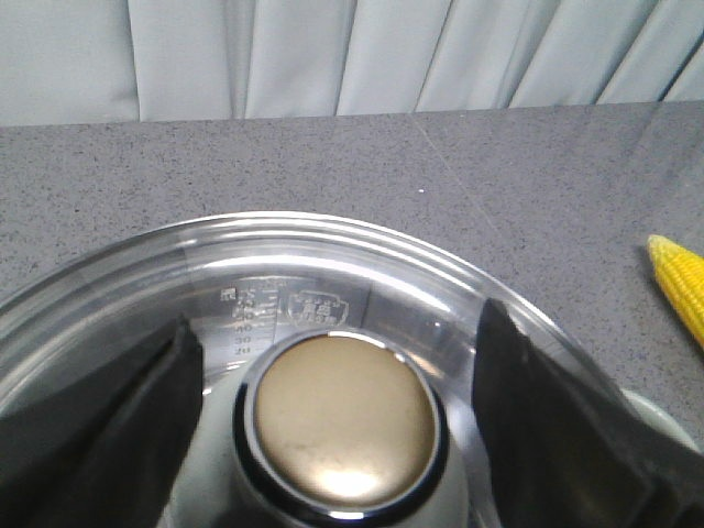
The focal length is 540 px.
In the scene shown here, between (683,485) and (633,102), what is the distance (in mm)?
757

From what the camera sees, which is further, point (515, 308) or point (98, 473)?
point (515, 308)

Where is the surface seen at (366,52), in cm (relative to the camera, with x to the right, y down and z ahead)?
(1.3, -17.9, 51.7)

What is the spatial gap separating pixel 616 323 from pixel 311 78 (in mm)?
345

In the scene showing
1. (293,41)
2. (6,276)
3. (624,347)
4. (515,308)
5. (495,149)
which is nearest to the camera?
(515,308)

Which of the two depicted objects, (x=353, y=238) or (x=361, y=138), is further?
(x=361, y=138)

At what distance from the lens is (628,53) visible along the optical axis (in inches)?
25.29

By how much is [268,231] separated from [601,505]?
0.565ft

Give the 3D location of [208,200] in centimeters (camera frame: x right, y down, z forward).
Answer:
(-11.6, -3.1, 43.2)

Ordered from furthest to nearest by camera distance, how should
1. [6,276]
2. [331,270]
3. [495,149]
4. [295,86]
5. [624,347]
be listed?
1. [495,149]
2. [295,86]
3. [624,347]
4. [6,276]
5. [331,270]

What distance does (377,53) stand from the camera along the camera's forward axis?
1.714 feet

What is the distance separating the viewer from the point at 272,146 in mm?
499

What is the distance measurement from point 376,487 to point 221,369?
0.141 meters

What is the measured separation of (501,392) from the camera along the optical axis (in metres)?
0.103

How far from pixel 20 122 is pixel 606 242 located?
0.516m

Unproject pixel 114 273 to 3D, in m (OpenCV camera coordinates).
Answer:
(-0.087, 0.012, 0.198)

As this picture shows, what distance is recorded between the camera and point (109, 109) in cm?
46.8

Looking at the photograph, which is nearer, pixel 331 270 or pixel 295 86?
pixel 331 270

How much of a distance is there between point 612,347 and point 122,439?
0.396 metres

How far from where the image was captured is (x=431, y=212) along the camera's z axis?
1.557 ft

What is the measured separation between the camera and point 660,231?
51.9cm

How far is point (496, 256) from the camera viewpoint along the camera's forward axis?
1.474 ft

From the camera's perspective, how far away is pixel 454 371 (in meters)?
0.225
